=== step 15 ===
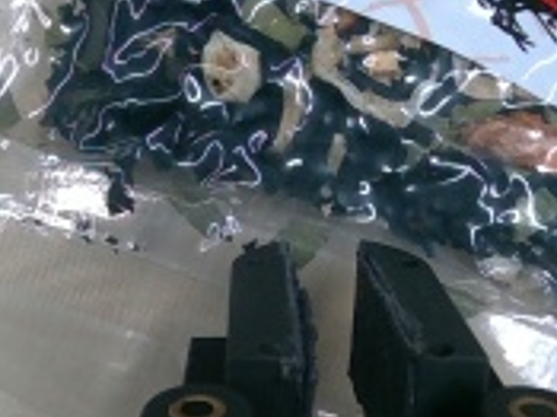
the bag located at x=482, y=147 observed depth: 4.6 in.
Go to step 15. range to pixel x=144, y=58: 4.7 in.
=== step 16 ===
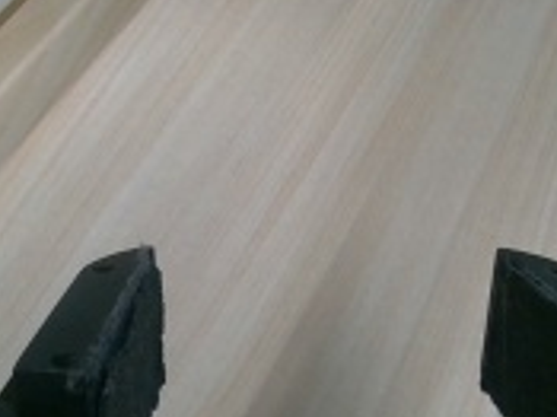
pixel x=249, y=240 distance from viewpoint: 6.9 in.
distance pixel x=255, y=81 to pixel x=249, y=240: 2.0 in.
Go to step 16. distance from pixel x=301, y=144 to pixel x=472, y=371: 2.9 in.
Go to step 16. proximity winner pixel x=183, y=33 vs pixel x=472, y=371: Pixel x=472, y=371.
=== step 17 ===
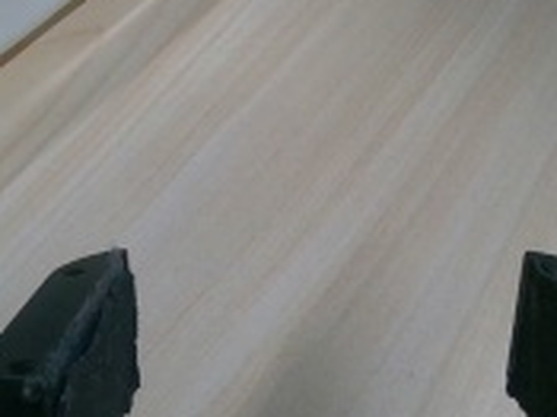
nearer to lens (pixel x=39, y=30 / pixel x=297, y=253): Pixel x=297, y=253.
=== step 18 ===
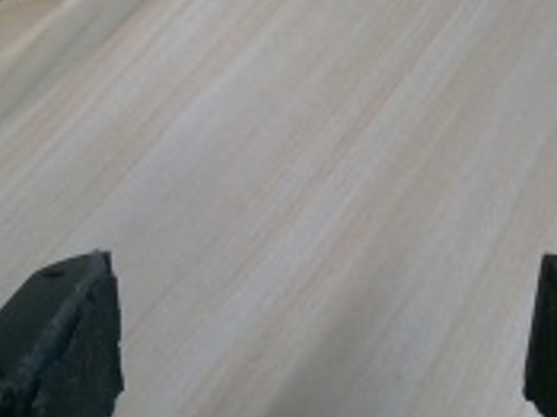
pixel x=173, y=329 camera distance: 5.8 in.
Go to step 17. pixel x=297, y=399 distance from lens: 6.2 in.
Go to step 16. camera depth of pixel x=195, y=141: 7.4 in.
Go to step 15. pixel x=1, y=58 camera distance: 4.8 in.
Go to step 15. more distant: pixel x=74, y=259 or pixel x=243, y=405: Pixel x=74, y=259.
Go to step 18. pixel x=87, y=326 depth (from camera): 3.2 in.
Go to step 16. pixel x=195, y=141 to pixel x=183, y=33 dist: 1.5 in.
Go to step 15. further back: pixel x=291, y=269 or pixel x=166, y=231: Pixel x=166, y=231.
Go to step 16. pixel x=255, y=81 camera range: 7.9 in.
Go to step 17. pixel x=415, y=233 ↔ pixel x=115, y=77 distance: 3.7 in.
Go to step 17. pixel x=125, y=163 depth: 7.3 in.
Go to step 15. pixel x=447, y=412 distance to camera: 2.8 in.
